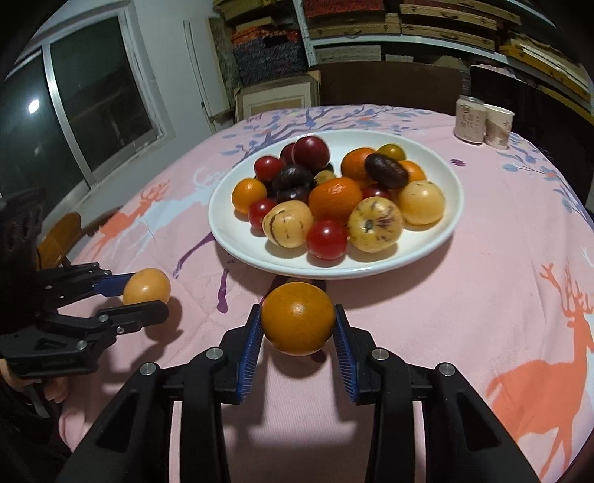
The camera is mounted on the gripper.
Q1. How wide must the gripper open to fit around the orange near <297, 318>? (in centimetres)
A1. 3.7 centimetres

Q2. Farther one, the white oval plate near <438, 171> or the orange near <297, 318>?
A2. the white oval plate

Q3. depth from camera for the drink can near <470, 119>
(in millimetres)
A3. 278 millimetres

